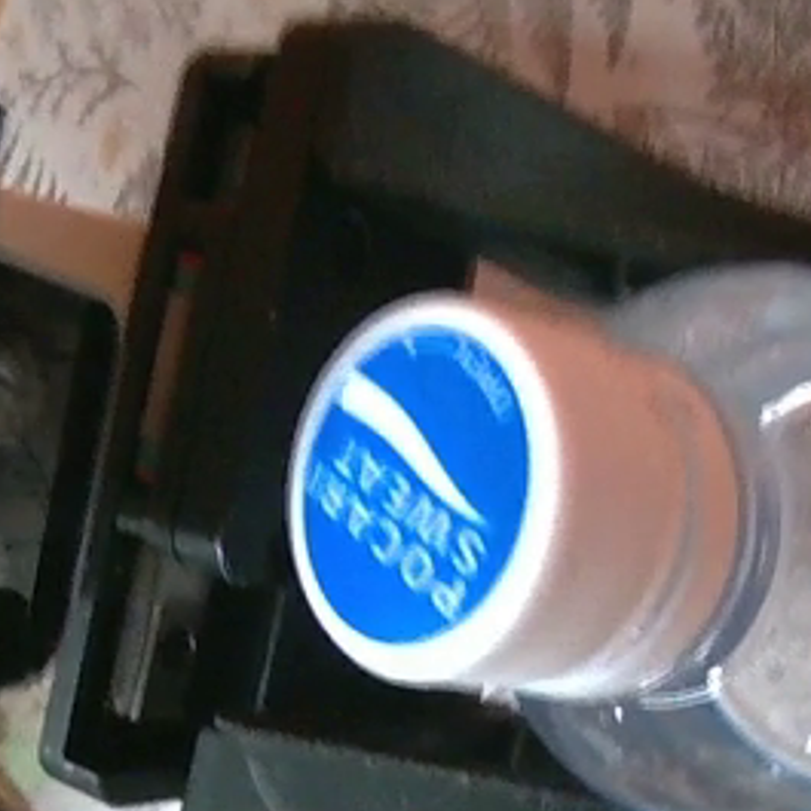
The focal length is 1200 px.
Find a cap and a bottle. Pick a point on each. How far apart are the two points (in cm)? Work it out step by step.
Cap: pixel (509, 485), depth ≈ 8.3 cm
Bottle: pixel (797, 570), depth ≈ 10.6 cm
Gap across the image ≈ 2.6 cm
Depth gap = 10.6 − 8.3 = 2.3 cm
Straight-line distance = √(gap across the image² + depth gap²) = √(2.6² + 2.3²) = 3.5 cm
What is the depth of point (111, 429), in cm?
15.3
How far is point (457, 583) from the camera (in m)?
0.09
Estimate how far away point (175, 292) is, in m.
0.15
